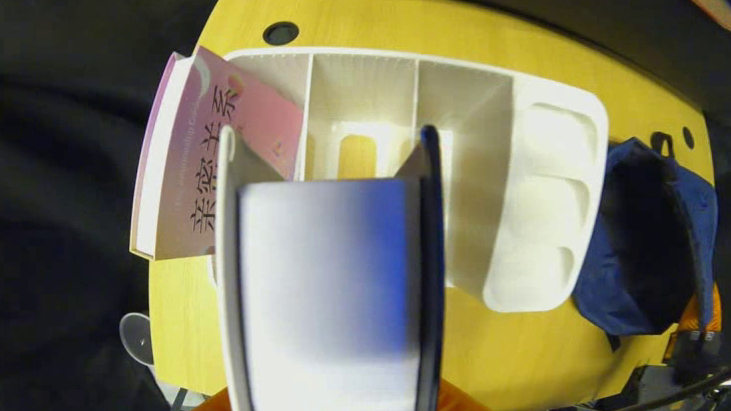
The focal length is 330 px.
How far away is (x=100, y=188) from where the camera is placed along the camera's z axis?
1.858ft

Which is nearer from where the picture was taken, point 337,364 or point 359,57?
point 337,364

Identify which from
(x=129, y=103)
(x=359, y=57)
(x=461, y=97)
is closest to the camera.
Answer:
(x=359, y=57)

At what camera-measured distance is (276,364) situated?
0.195 feet

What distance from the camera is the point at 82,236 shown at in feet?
1.81

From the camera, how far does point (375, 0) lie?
17.21 inches

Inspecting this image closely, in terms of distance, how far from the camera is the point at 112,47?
36.0 cm

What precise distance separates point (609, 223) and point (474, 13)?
0.44 metres

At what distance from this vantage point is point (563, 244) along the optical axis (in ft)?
0.86

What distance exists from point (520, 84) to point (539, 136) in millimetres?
55

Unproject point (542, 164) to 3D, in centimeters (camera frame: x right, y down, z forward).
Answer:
(15.6, -4.3, 25.1)

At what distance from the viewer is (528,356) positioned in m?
0.41

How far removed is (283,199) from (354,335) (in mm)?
36

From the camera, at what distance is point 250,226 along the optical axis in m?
0.06

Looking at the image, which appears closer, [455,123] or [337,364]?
[337,364]

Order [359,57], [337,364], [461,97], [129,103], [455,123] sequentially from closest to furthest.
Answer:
1. [337,364]
2. [359,57]
3. [461,97]
4. [455,123]
5. [129,103]

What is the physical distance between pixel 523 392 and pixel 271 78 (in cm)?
63.1

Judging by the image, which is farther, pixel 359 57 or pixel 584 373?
pixel 584 373

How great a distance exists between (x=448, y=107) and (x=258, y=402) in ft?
1.13

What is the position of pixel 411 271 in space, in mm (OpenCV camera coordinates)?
(10, 16, 65)

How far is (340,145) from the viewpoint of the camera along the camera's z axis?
41.8cm

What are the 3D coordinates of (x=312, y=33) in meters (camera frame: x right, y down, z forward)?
(-0.077, -0.313, 0.438)

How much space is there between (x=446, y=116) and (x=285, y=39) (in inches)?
11.59
